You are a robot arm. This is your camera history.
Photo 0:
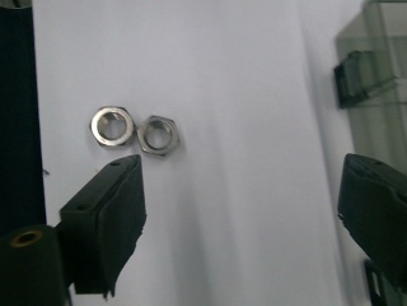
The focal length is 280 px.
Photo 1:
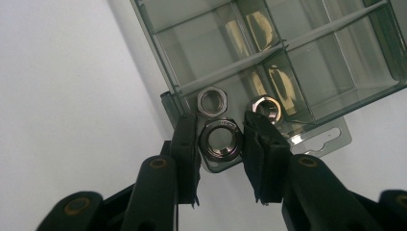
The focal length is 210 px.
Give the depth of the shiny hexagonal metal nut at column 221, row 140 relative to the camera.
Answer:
0.090 metres
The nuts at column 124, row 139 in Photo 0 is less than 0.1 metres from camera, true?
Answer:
no
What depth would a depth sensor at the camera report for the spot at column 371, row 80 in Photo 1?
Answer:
0.156 metres
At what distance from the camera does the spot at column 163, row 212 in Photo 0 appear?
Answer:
0.153 metres
